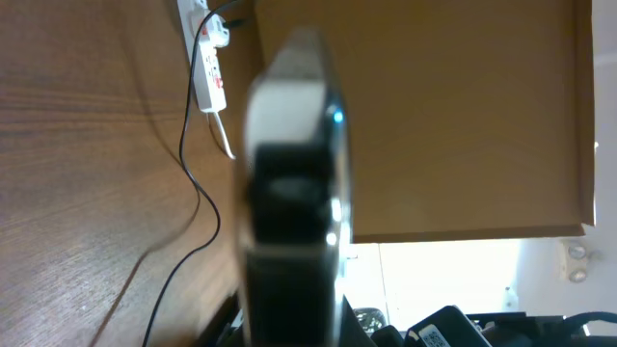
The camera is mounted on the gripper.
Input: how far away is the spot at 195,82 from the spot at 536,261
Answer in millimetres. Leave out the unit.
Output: 2946
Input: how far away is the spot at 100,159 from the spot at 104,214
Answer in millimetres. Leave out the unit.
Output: 56
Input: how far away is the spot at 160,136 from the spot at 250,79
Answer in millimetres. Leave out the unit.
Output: 400
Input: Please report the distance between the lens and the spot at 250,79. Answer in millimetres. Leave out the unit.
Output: 764
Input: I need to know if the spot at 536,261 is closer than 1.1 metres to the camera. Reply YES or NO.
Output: NO
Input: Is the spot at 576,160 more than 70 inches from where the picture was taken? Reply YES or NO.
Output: NO
